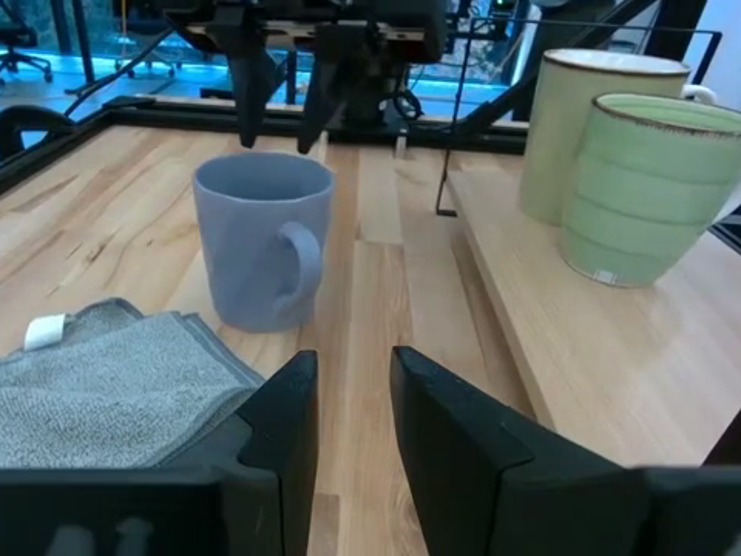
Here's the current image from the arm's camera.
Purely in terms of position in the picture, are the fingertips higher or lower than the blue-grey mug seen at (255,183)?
Lower.

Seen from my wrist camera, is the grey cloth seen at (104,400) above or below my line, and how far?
Down: 8.1 centimeters.

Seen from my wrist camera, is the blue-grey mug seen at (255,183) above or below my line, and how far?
Up: 0.1 centimeters.

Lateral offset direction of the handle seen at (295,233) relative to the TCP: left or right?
Left.

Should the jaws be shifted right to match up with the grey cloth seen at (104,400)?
No.

